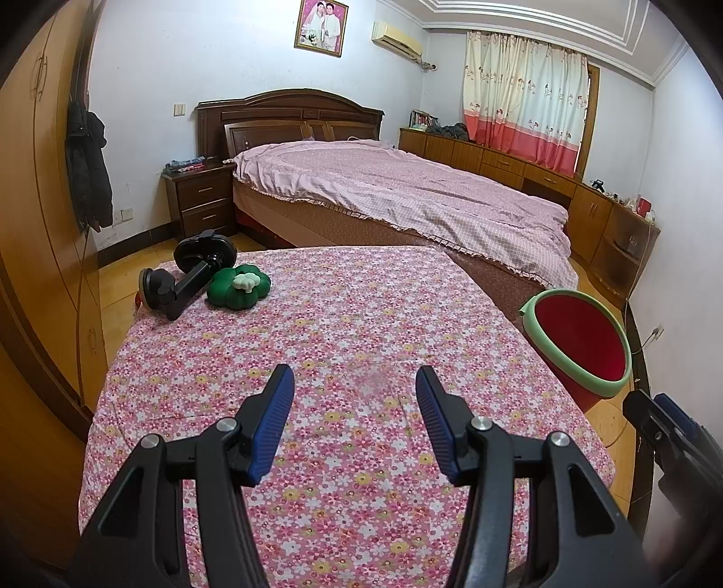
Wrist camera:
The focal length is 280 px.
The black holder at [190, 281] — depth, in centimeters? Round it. 34 cm
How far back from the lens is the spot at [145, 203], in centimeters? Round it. 144 cm
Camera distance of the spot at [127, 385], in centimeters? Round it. 22 cm
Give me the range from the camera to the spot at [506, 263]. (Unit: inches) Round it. 31 in
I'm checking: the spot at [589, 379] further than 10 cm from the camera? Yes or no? yes
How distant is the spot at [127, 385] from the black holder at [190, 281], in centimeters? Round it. 17 cm
